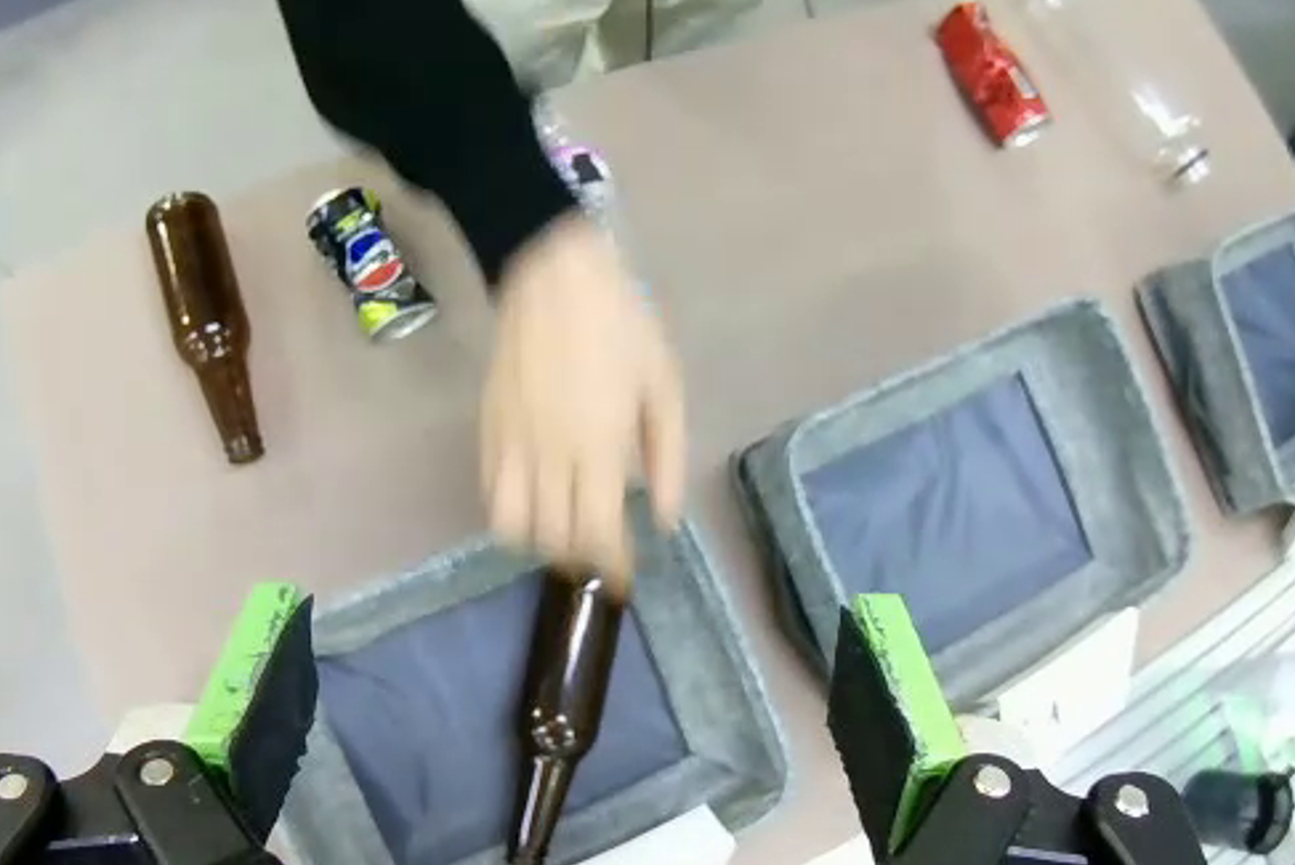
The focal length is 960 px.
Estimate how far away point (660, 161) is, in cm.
71.5
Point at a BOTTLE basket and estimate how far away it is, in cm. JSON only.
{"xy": [735, 733], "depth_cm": 57.5}
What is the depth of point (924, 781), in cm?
10.2
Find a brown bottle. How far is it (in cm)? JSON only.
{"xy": [203, 320], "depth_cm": 62.5}
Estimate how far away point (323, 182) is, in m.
0.704
